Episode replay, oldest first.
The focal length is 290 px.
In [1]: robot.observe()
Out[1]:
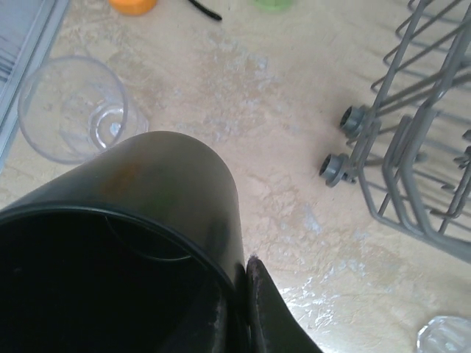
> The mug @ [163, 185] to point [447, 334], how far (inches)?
about 14.3 inches
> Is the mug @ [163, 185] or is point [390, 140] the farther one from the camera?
point [390, 140]
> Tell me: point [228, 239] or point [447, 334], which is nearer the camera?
point [228, 239]
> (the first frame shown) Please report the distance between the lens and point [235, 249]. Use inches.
about 3.5 inches
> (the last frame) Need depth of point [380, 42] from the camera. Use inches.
about 12.1 inches
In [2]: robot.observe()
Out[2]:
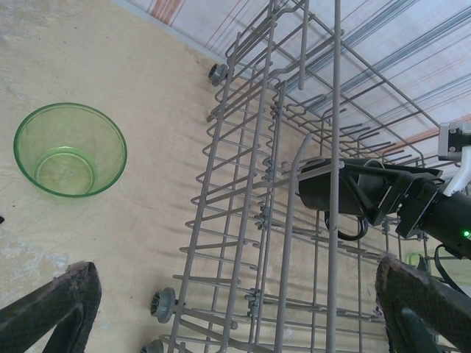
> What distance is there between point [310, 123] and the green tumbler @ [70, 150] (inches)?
about 16.9 inches
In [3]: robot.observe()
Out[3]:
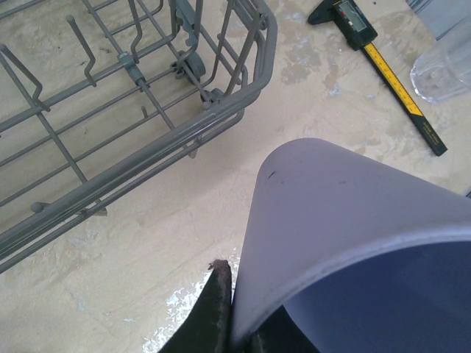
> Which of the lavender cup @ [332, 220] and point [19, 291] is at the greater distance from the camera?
point [19, 291]
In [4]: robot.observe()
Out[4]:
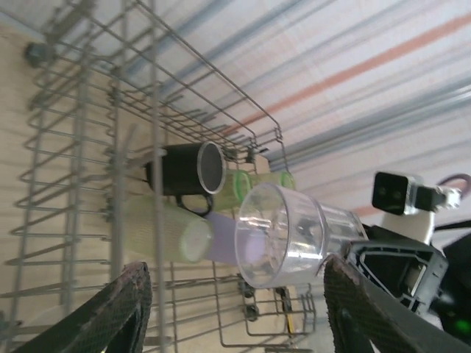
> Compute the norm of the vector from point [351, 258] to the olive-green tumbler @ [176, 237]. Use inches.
about 7.5 inches
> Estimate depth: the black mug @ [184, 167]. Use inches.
about 16.1 inches
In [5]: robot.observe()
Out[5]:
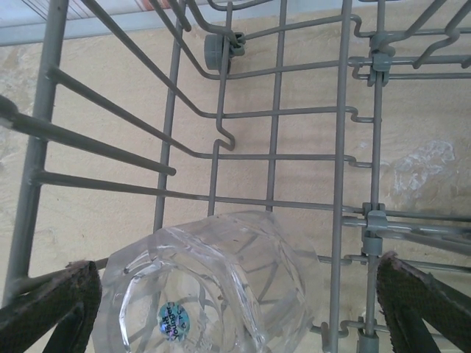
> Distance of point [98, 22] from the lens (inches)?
about 11.7 inches
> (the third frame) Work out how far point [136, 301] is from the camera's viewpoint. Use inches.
about 10.4 inches
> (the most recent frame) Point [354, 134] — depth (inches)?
about 8.6 inches
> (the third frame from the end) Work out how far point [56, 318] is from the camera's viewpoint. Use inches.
about 9.9 inches
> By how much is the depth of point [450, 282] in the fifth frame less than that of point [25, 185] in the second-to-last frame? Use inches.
5.8 inches
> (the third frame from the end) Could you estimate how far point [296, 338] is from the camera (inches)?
about 2.3 inches
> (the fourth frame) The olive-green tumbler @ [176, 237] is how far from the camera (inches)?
about 13.1 inches
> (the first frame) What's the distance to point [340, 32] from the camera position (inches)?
about 12.1 inches
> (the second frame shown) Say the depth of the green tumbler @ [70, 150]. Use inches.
about 12.5 inches
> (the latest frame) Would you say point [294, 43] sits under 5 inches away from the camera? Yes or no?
no
